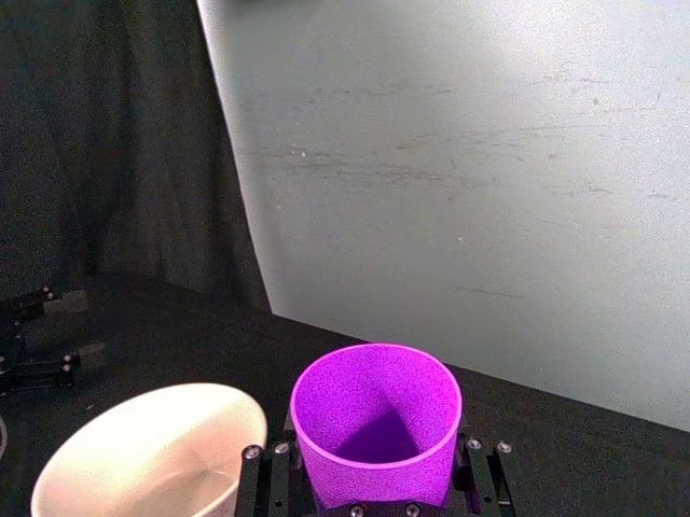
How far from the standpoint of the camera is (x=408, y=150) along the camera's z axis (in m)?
0.724

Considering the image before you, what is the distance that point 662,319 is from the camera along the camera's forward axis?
59.4cm

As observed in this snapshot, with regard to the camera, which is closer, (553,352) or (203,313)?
(203,313)

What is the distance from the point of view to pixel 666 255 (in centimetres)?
56.6

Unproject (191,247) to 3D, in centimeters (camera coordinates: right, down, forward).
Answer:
(-33.8, -2.7, 93.6)

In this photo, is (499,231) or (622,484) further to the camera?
(499,231)

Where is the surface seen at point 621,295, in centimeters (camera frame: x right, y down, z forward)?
(40.4, 5.3, 61.3)

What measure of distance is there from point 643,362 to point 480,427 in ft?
1.372

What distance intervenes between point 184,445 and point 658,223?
24.37 inches

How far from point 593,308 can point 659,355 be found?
0.353ft

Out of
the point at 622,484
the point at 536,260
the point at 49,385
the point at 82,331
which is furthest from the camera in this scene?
the point at 536,260

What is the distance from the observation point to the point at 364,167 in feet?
2.570

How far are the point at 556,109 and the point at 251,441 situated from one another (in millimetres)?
566

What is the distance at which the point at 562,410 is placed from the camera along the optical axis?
37.6cm

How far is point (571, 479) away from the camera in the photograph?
1.032 feet

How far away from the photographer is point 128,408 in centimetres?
30.8

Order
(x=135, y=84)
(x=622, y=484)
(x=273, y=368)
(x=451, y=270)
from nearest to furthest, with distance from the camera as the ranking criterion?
1. (x=622, y=484)
2. (x=273, y=368)
3. (x=451, y=270)
4. (x=135, y=84)

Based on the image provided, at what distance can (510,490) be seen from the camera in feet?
0.407

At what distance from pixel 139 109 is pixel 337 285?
0.535 meters

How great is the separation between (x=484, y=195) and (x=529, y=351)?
0.920 ft

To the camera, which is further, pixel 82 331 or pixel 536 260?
pixel 536 260

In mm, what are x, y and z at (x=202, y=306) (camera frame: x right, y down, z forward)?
(-217, 72, 646)

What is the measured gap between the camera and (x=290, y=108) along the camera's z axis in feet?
2.746
